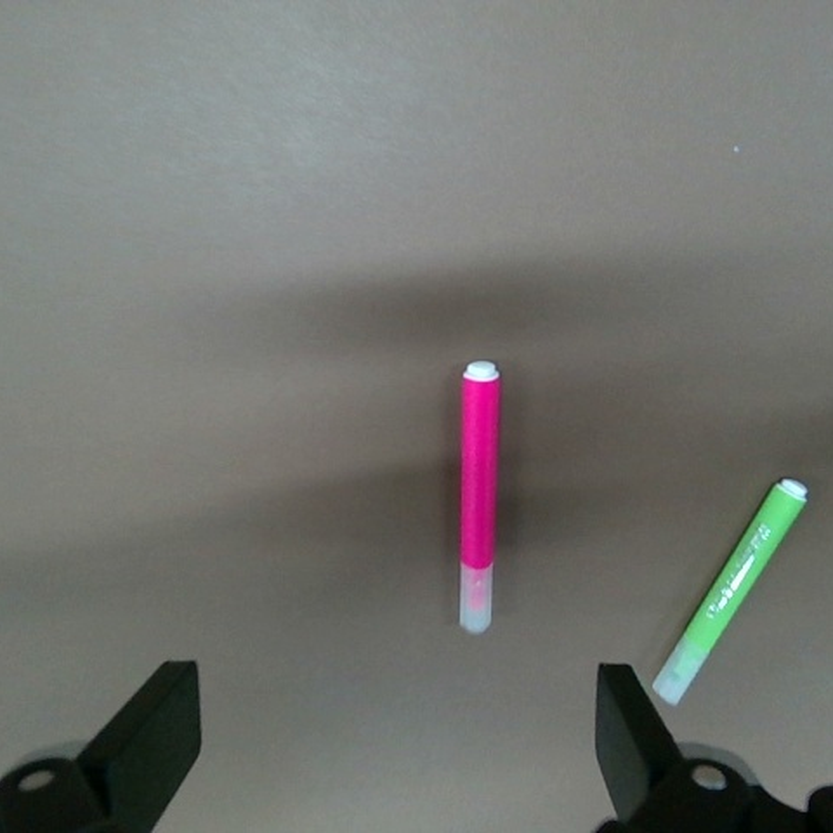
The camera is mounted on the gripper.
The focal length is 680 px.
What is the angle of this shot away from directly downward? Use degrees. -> 19 deg
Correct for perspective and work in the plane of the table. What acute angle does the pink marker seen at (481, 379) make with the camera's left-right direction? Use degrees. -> 89 deg
